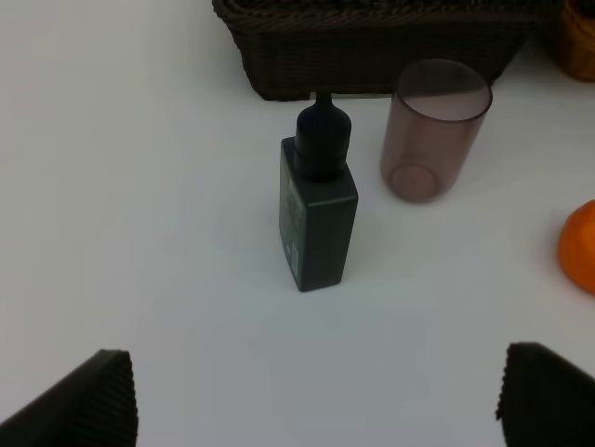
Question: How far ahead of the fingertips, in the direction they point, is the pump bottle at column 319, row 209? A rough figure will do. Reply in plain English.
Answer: The fingertips would draw even with the pump bottle at column 319, row 209 after a forward move of 8 inches.

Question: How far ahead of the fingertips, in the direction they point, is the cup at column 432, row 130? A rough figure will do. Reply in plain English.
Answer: The fingertips would draw even with the cup at column 432, row 130 after a forward move of 11 inches.

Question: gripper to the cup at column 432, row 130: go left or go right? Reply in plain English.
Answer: To center on the cup at column 432, row 130, the arm must translate right.

